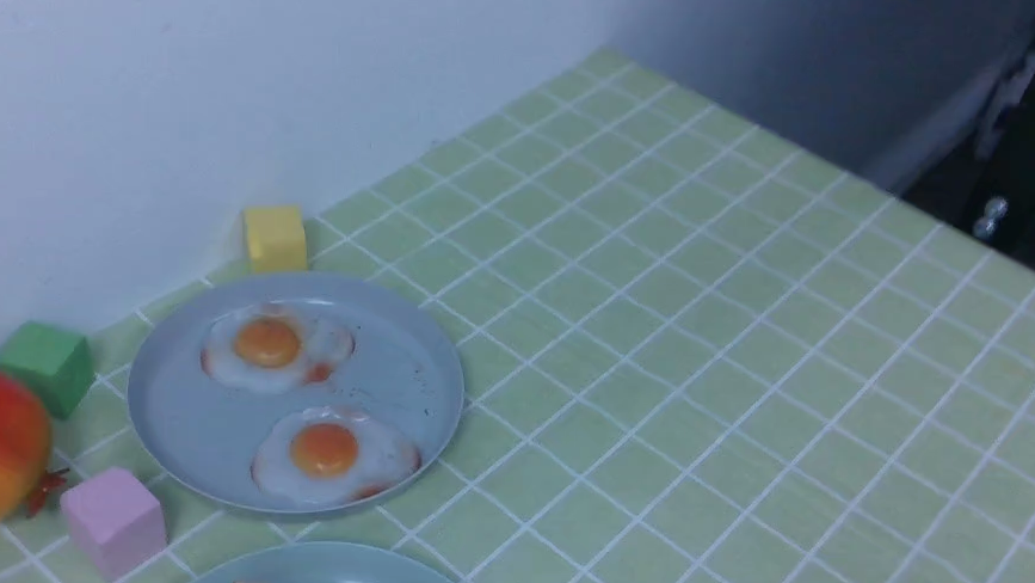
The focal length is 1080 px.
- the pink block range from camera (centimetres): 51.2
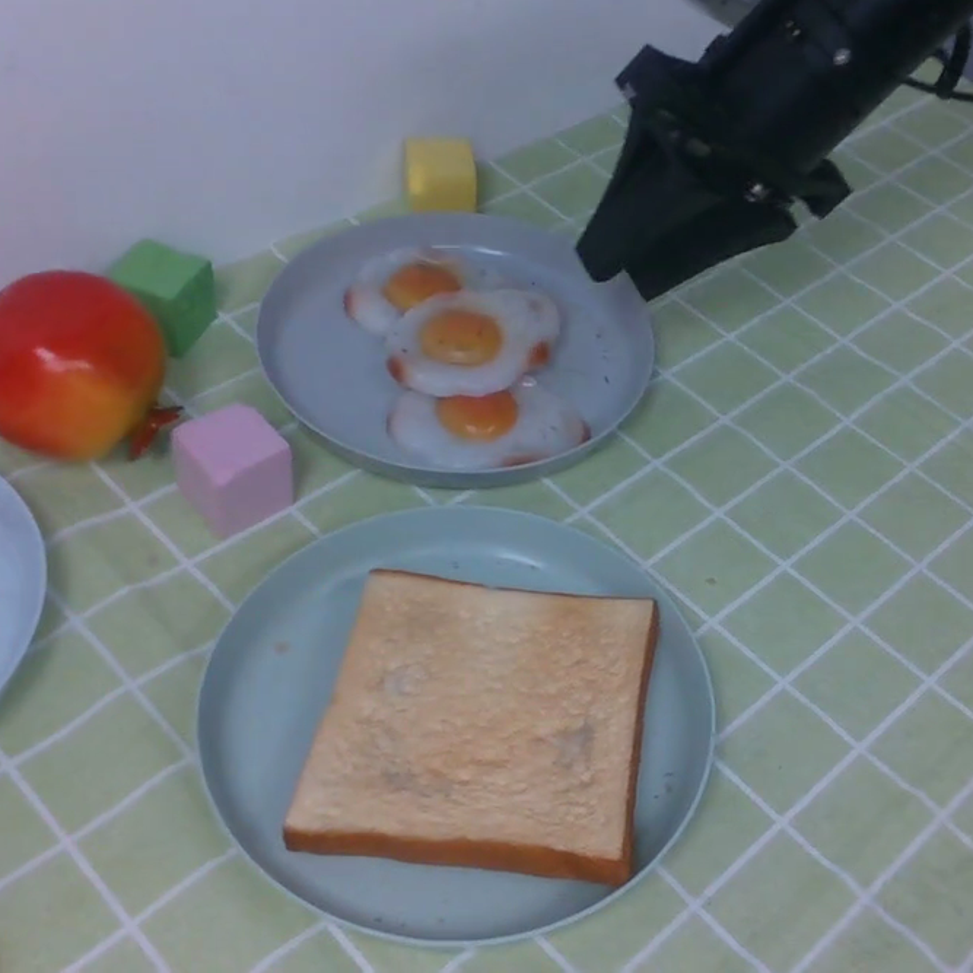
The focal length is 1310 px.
- the pink block seen at (x=232, y=460) range from camera (centimetres): 52.4
